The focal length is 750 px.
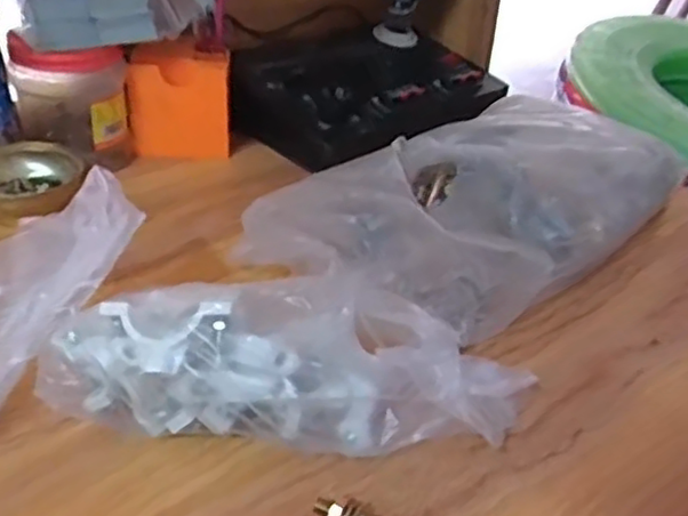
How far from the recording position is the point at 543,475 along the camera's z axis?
0.470 meters

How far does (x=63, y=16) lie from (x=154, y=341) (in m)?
0.355

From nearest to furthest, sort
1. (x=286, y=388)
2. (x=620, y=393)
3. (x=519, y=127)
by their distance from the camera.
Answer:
(x=286, y=388)
(x=620, y=393)
(x=519, y=127)

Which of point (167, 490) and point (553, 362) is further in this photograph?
point (553, 362)

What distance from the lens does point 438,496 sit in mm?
447

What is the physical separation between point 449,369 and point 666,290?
30.5cm

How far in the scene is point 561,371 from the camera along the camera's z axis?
536 mm

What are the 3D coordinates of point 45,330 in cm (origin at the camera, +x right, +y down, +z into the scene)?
(-18.1, 4.4, 46.7)

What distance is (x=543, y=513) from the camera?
1.460ft

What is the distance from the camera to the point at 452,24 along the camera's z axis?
0.983 metres

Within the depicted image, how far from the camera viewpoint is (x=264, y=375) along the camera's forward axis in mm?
441

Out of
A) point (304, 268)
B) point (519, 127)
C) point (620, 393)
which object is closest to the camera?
point (620, 393)

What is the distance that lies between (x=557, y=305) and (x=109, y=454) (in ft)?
1.208

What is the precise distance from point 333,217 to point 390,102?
27.7 cm

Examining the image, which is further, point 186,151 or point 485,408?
point 186,151

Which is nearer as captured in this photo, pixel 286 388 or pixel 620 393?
pixel 286 388

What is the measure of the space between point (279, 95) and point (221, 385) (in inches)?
17.20

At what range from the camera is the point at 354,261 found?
0.587m

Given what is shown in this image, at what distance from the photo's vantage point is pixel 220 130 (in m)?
0.778

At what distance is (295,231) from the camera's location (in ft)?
1.936

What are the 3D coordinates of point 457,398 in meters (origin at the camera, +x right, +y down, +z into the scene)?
(0.067, 0.083, 0.436)

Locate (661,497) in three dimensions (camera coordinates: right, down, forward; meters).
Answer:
(0.203, 0.153, 0.468)

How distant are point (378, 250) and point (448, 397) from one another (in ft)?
0.592
